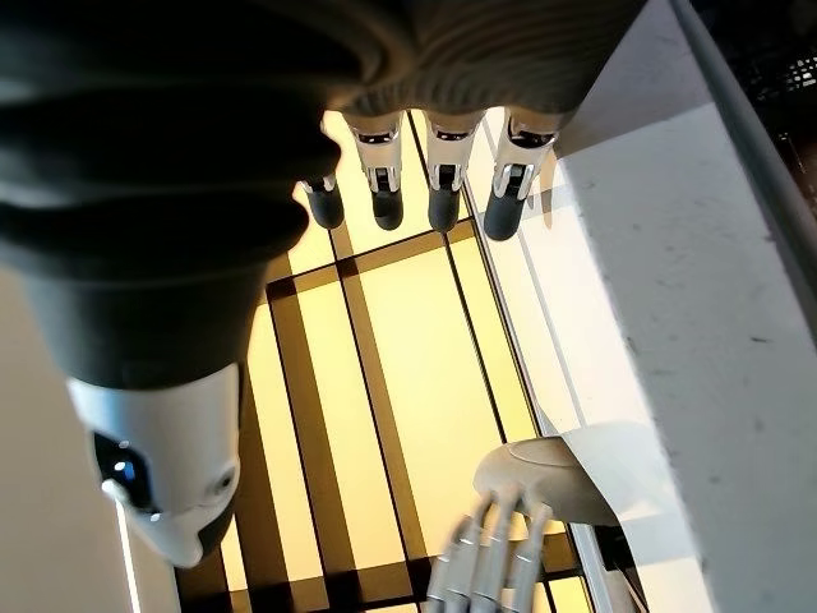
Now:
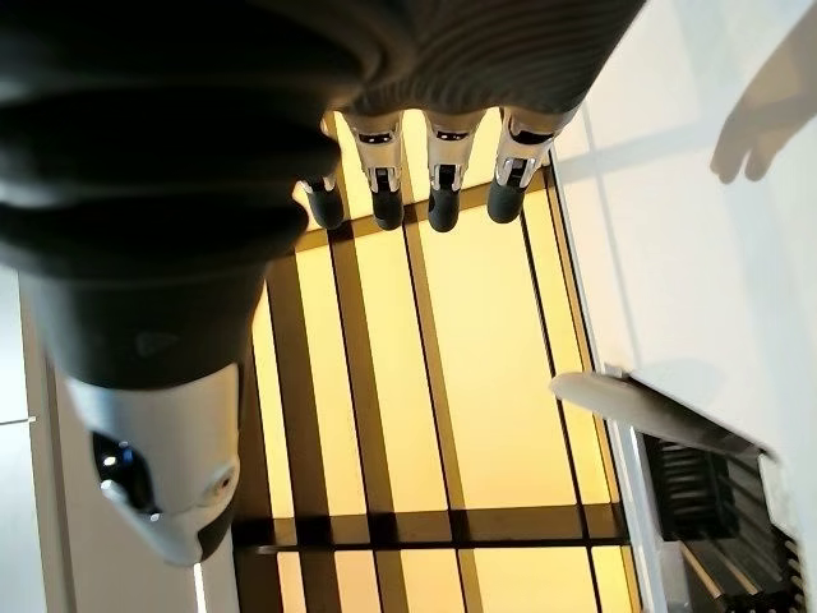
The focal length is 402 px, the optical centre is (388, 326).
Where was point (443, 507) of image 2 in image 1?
[401, 558]
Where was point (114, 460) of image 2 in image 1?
on the gripper
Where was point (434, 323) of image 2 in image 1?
[379, 371]
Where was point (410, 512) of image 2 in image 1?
[369, 568]
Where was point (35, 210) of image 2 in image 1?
on the gripper
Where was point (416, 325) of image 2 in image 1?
[362, 374]
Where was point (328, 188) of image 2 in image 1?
on the gripper
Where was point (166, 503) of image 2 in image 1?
on the gripper
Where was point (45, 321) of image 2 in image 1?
on the gripper
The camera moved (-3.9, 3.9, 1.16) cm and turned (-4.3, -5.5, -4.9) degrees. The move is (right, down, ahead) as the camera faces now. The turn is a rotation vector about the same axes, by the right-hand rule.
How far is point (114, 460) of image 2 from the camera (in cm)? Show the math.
Match in image 1: it moves with the camera, so can't triangulate
Estimated depth: about 7.7 cm
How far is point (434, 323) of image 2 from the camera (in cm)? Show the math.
Match in image 1: (379, 371)
Lens distortion: small
Without the rotation = (379, 371) rotated by (4.3, 5.5, 4.9) degrees = (415, 341)
Parallax in x = 415 - 434 = -19 px
Pixels from centre = 415 - 388 = 27 px
Depth = (focal length * move right - pixels from centre * move ahead) / parallax = (402 * (-3.9) - 27 * 1.16) / (-19) = (-1567.8 - 31.32) / (-19) = -1599.12 / (-19) = 84.2 cm
